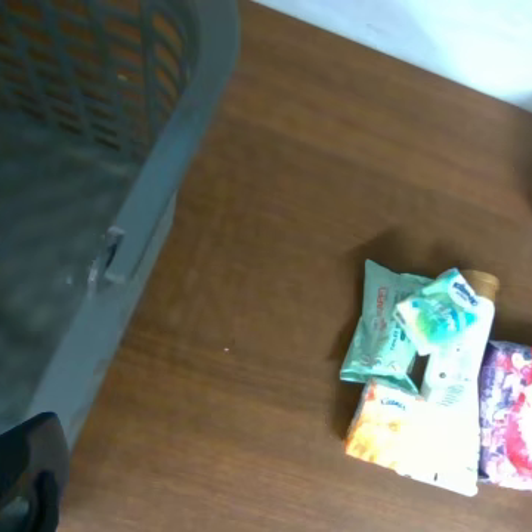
1. Figure out the distance from the fingertips to the packet near (383, 352). Reply in plain English.
Approximately 376 mm.
2. So is the basket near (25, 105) left of the fingers, or right of them? Reply in plain English.
Left.
3. From the camera, how far is the basket? Reply in plain English.
Roughly 423 mm from the viewpoint.
4. Wrist camera view: which way, up or down, to aim the gripper at the basket? Reply in plain English.
It has to go up to point at the basket.
